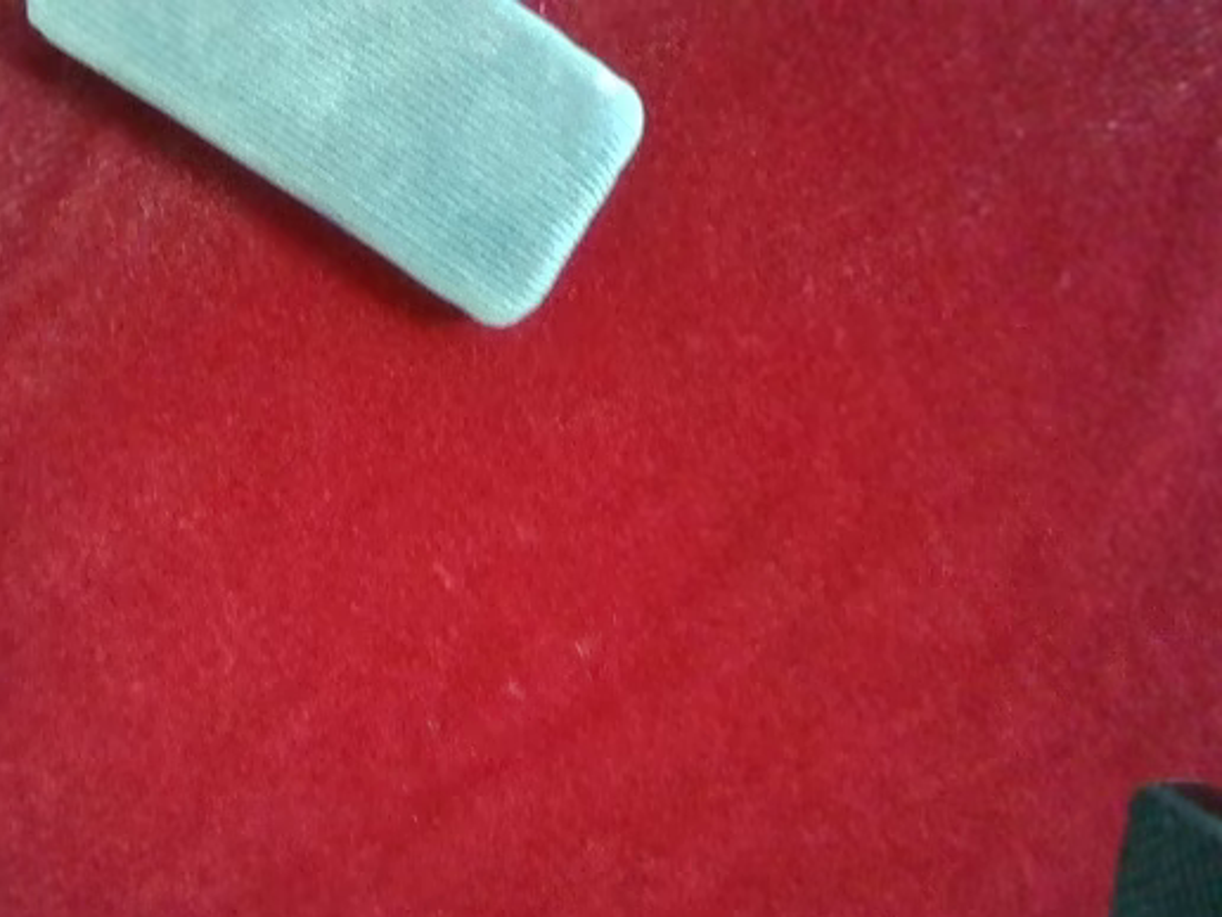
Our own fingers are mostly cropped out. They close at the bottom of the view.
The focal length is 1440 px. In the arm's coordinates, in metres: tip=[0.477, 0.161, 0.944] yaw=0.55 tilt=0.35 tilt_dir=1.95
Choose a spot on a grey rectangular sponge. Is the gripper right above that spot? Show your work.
Grey rectangular sponge: pixel (446, 129)
Where the gripper would land: (427, 631)
Offset right in the image: about 0.006 m
Offset up in the image: about 0.101 m
Image right, in the arm's axes = (cos(yaw), sin(yaw)) = (cos(0.55), sin(0.55)) = (0.853, 0.523)
Image up, in the arm's axes = (-sin(yaw), cos(yaw)) = (-0.523, 0.853)
Move = offset right * image right + offset up * image up = 0.006 * (0.853, 0.523) + 0.101 * (-0.523, 0.853) = (-0.048, 0.089) m
New position = tip + move = (0.477, 0.161) + (-0.048, 0.089) = (0.429, 0.250) m
Length of the move = sqrt((-0.048)^2 + 0.089^2) = 0.101 m
Lined up (within 0.02 m)? 0.101 >= 0.02, so no
